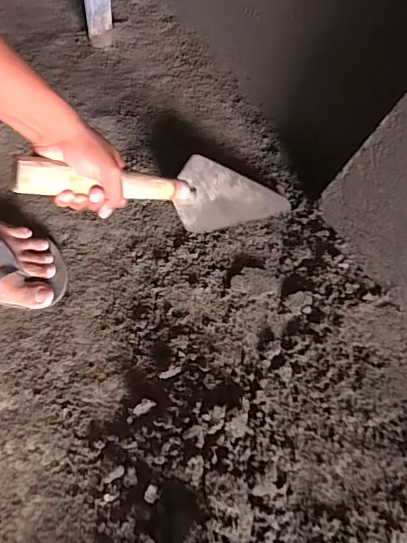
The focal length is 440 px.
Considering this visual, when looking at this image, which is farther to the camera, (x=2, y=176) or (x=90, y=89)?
(x=90, y=89)

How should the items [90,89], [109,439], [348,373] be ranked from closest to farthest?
[109,439]
[348,373]
[90,89]

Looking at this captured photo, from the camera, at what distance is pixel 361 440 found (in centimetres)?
57.9

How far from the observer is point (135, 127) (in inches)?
25.97

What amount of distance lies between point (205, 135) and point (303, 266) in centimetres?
24.7

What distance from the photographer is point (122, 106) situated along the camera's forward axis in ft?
2.19

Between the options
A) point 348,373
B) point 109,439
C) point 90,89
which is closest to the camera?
point 109,439

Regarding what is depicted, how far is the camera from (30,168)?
15.52 inches

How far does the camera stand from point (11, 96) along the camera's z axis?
366 mm

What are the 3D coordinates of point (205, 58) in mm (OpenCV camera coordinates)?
(4, -369, 713)

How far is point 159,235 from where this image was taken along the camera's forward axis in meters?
0.61

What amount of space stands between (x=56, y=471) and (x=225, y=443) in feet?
0.62

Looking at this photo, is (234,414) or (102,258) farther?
(102,258)

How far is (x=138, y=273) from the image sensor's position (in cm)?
59.4

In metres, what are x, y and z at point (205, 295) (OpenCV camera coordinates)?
(-0.002, 0.026, 0.599)

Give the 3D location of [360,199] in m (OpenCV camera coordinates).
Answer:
(0.183, -0.092, 0.551)

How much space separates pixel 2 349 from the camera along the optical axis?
54.0 centimetres

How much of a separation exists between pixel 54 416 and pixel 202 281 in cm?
24.3

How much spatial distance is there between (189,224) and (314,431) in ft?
0.92

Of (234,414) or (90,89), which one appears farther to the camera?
(90,89)

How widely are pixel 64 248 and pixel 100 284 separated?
0.07m

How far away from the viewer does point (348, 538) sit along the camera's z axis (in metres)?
0.55

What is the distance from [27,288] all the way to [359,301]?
1.382ft
